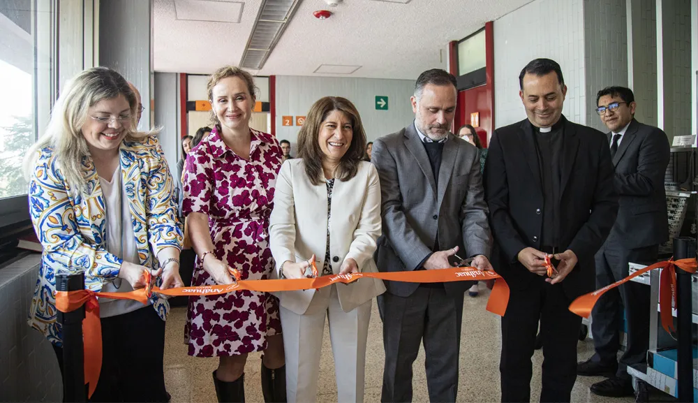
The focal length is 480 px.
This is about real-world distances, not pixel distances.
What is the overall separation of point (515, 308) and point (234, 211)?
1.37m

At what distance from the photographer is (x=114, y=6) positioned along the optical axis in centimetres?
424

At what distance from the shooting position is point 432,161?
7.29ft

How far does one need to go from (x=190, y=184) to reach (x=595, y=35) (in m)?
5.13

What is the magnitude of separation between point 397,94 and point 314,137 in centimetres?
1048

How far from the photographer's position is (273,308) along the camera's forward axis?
7.12 feet

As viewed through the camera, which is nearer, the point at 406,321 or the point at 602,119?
the point at 406,321

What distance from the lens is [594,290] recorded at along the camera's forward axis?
7.55 feet

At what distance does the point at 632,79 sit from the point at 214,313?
4687mm

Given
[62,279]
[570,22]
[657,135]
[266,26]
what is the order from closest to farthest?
[62,279], [657,135], [570,22], [266,26]

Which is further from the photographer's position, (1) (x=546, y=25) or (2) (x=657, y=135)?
(1) (x=546, y=25)

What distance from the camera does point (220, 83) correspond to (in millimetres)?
2045

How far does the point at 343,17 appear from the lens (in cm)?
679

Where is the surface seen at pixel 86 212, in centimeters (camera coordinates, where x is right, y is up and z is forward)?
(-92, -4, 169)

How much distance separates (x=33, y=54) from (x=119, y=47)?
59.3 inches

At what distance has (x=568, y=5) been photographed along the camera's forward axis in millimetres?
5570

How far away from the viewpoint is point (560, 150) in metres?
2.22

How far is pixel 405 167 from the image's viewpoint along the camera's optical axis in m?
2.17

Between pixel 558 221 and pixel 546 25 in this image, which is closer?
pixel 558 221

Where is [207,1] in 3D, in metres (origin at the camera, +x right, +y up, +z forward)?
(-1.79, 2.53, 6.07)

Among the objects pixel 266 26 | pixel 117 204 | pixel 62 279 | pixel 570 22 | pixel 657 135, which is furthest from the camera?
pixel 266 26

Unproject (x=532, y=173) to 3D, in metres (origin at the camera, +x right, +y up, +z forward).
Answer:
(0.84, 0.13, 2.21)

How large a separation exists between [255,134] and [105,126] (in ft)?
2.16
